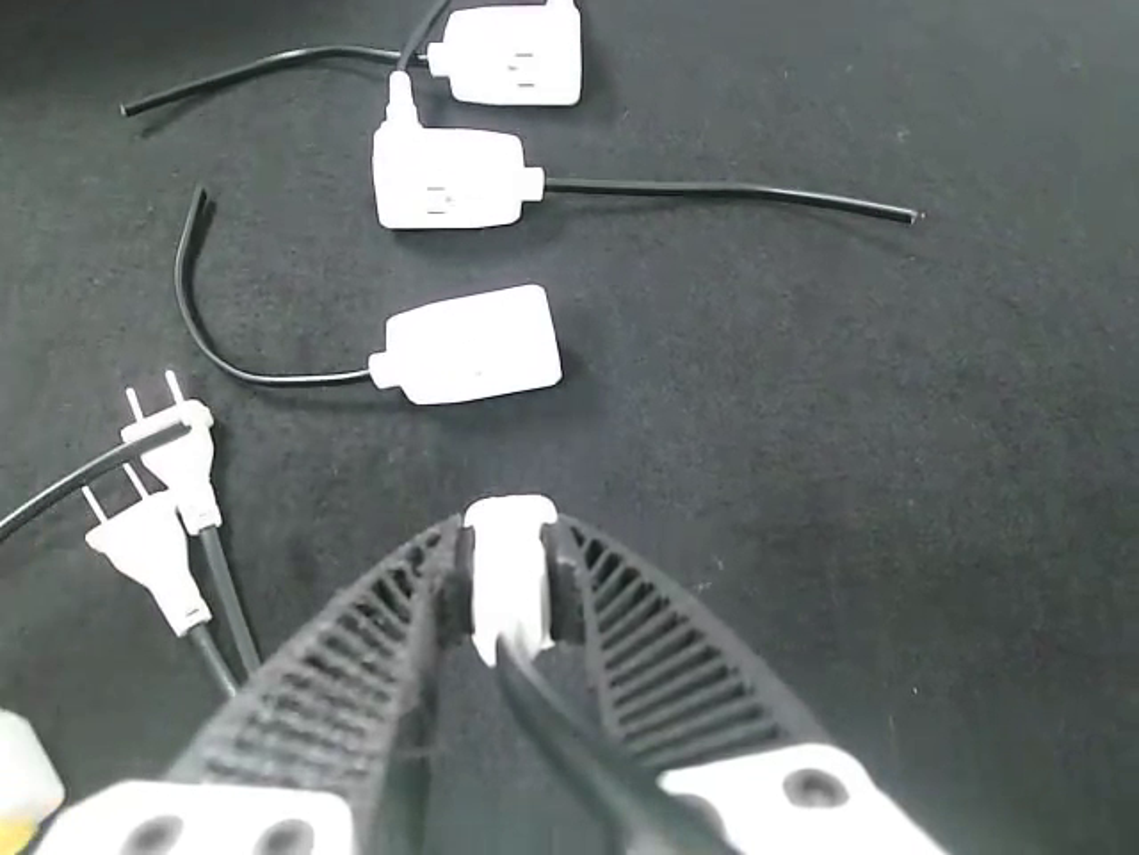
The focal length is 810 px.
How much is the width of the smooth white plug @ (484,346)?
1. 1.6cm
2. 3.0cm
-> 2.
